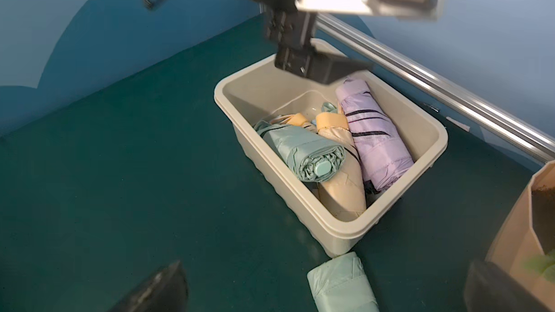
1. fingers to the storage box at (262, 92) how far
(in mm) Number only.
442
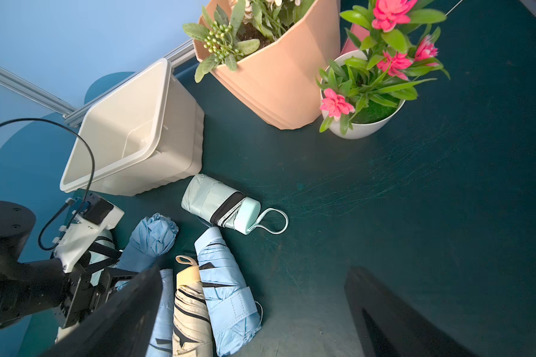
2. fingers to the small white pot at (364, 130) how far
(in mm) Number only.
242
